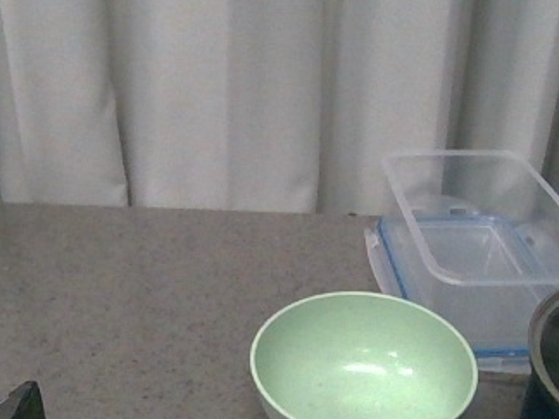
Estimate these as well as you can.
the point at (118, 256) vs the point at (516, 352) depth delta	141 mm
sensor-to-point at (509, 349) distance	491 mm
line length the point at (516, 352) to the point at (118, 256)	353 mm
